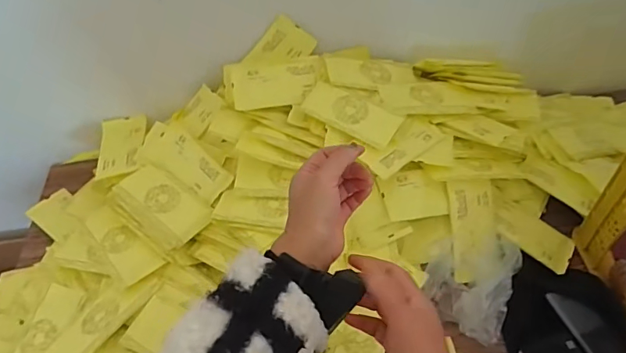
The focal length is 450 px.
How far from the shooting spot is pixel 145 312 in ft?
2.226

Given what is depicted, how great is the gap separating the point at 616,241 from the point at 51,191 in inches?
42.38

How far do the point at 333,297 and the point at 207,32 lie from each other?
3.716ft

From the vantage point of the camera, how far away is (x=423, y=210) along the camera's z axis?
28.21 inches

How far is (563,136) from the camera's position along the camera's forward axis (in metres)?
0.838

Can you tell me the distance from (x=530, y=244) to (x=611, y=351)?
19.4 cm

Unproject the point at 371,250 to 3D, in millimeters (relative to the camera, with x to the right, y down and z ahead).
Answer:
(95, 118, 711)

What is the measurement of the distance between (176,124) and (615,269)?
773 millimetres

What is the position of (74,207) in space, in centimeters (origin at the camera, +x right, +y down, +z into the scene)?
(-49.3, 6.4, 93.9)

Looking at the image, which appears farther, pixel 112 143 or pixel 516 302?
pixel 112 143

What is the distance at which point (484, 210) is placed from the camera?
729 millimetres

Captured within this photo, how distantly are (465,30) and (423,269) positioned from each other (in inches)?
36.29

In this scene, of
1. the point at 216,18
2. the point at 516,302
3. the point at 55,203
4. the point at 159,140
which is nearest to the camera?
the point at 516,302

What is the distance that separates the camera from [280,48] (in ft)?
2.679

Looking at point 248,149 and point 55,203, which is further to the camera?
point 55,203

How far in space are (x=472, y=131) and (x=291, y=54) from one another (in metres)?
0.350

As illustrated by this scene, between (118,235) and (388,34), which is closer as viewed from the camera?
(118,235)

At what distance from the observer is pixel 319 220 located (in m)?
0.420

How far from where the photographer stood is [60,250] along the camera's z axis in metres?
0.792

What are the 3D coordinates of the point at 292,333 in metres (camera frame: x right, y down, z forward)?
(-0.017, 0.131, 0.367)

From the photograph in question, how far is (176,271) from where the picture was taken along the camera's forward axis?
0.713 m

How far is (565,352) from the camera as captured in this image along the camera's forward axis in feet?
2.036

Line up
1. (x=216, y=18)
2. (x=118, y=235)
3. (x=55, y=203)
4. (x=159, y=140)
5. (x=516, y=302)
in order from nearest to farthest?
1. (x=516, y=302)
2. (x=118, y=235)
3. (x=159, y=140)
4. (x=55, y=203)
5. (x=216, y=18)
